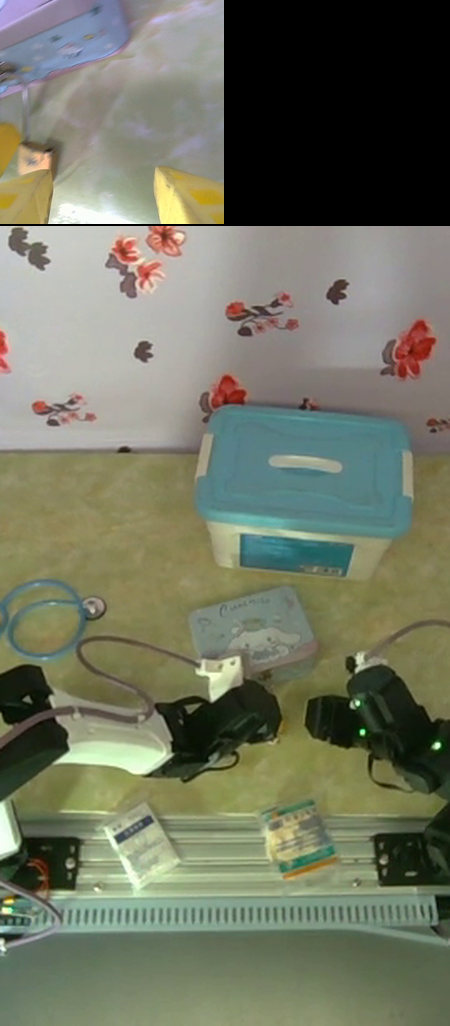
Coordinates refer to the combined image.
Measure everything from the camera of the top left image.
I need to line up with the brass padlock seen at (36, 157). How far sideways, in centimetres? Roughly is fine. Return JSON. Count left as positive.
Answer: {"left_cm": 5}
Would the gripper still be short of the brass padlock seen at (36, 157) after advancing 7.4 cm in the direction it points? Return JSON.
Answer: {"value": false}
